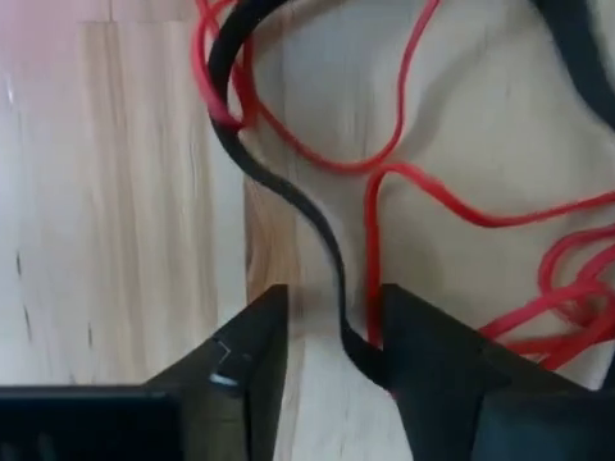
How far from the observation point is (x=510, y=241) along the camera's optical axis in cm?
10.6

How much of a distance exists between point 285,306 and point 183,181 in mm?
43

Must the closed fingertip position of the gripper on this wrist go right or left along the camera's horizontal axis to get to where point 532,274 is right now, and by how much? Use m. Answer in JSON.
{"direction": "right", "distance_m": 0.049}

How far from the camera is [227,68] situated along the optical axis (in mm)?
99

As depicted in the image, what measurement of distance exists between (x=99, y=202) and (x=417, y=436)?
9.5 cm

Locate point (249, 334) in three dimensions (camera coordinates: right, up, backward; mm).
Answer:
(-11, -19, -75)

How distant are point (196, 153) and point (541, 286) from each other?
95mm

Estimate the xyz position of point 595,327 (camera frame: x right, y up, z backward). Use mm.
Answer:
(74, -25, -106)

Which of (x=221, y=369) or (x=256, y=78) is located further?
(x=256, y=78)

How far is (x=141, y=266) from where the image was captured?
0.112 m

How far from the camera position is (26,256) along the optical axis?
0.113 metres

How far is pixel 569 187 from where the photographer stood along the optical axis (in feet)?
0.338

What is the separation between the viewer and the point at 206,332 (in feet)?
0.373

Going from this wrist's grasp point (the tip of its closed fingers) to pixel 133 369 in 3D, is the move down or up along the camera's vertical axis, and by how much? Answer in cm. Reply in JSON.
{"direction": "down", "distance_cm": 1.9}

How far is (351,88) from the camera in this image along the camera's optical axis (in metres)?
0.102

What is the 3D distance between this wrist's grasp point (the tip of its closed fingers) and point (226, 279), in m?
0.032

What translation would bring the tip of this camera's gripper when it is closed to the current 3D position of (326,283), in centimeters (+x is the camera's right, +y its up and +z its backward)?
(-0.4, 0.6, -0.1)

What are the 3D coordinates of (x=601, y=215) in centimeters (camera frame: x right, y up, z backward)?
(7.4, 0.4, -10.4)

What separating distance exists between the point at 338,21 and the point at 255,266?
0.065 metres

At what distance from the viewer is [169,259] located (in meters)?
0.111

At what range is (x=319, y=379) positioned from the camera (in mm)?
114

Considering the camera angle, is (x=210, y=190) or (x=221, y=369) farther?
(x=210, y=190)

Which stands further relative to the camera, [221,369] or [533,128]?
[533,128]

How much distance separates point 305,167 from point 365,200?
0.017 m

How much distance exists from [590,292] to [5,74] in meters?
0.160
